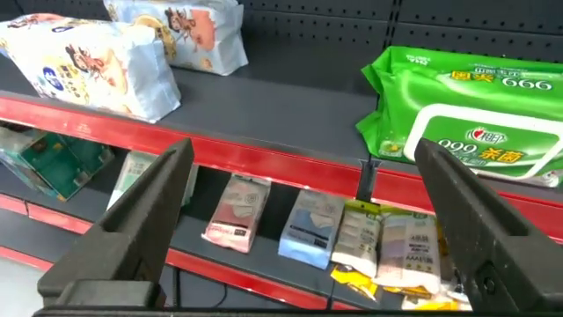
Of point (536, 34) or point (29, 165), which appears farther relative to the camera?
point (29, 165)

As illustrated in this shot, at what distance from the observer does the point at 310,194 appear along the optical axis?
0.749 metres

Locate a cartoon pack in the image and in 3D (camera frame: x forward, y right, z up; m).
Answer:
[88, 61], at (0.337, -0.224, 0.115)

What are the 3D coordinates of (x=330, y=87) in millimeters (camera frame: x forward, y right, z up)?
(435, 76, 107)

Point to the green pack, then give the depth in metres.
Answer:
(470,105), 0.239 metres

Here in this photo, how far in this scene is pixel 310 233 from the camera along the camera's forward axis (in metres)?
0.675

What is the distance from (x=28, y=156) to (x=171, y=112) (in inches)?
21.93

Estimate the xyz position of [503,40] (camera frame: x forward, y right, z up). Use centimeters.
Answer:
(45.0, 35.1, 18.7)

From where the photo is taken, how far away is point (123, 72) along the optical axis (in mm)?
327

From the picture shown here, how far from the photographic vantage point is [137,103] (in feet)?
1.161

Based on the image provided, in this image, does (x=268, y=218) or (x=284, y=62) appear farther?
(x=268, y=218)

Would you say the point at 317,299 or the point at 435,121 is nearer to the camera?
the point at 435,121

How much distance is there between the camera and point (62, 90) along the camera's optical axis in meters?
0.391

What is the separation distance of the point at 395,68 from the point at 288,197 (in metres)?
0.575

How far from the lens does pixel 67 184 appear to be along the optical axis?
0.802 m

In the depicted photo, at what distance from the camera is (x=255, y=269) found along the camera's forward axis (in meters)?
0.662

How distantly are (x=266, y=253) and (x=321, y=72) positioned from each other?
1.427 ft

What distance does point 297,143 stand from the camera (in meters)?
0.340

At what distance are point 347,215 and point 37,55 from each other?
0.654m
